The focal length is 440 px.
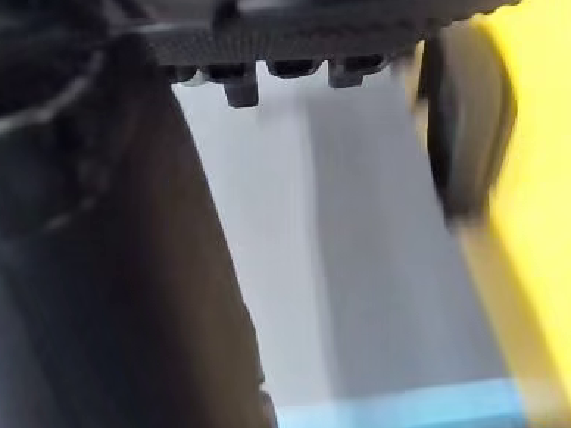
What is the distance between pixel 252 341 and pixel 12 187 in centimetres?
6.7

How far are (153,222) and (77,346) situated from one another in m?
0.020

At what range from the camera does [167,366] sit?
0.071 metres

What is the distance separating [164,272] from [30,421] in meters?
0.027

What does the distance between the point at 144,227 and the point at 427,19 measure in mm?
53

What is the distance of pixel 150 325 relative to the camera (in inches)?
2.65

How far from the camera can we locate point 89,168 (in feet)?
0.173

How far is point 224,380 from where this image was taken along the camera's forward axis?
0.279ft

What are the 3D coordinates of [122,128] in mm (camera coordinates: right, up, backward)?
(-22, 11, -57)

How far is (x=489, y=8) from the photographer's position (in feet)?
0.232

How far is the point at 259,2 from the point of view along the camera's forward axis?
59 millimetres

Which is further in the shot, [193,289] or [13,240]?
[193,289]

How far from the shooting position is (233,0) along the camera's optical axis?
57 millimetres

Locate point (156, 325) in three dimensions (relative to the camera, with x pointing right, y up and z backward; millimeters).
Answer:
(-20, -17, -68)

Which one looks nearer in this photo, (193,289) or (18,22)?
(18,22)

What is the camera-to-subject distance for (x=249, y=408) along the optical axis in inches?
3.67

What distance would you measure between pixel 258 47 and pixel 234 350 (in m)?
0.057

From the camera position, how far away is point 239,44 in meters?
0.070

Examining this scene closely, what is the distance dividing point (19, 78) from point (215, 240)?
4.6 cm

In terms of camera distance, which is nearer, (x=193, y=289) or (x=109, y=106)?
(x=109, y=106)

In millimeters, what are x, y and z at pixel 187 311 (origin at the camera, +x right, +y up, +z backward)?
(-16, -16, -75)
